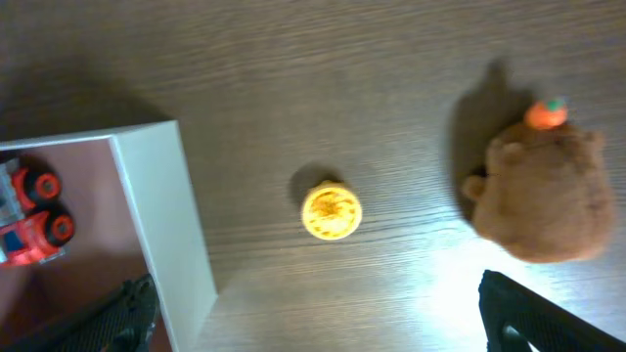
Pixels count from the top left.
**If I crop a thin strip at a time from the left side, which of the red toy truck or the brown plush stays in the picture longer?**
the brown plush

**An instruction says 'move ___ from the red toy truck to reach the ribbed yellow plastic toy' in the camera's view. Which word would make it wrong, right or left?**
left

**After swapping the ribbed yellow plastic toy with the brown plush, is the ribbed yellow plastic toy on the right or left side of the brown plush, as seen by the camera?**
right

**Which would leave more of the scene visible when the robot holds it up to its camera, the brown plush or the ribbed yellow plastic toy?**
the ribbed yellow plastic toy

